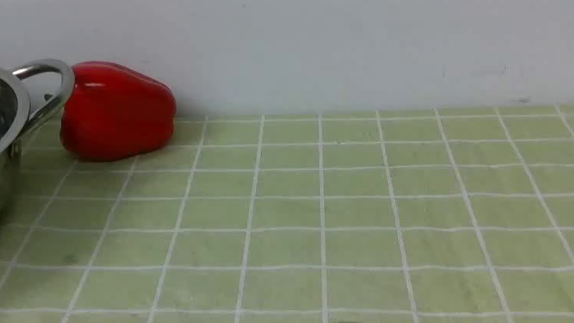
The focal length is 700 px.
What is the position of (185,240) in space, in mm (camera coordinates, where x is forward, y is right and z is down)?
(447, -66, 51)

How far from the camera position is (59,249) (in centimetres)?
44.3

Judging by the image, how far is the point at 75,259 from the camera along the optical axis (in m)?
0.435

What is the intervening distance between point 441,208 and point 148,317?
7.96 inches

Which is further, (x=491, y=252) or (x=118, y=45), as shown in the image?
(x=118, y=45)

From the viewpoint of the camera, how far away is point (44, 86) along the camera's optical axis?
22.96 inches

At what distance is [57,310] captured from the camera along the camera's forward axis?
39.4cm

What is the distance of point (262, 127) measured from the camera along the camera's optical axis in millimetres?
580

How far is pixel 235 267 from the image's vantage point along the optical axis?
420mm

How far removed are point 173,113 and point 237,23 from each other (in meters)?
0.087

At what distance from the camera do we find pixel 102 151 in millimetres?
526

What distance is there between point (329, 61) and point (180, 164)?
14.6 cm

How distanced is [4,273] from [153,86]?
0.613ft

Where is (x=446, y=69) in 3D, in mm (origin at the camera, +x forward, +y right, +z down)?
(569, 126, -73)

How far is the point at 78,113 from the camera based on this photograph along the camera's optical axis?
506 millimetres

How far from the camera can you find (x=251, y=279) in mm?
410

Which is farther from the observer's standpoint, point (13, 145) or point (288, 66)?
point (288, 66)

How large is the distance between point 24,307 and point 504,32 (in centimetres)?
39.7

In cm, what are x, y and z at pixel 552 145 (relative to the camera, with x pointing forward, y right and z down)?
(52.4, 19.1, -1.1)

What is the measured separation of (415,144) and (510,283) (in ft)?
0.546

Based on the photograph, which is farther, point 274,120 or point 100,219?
point 274,120
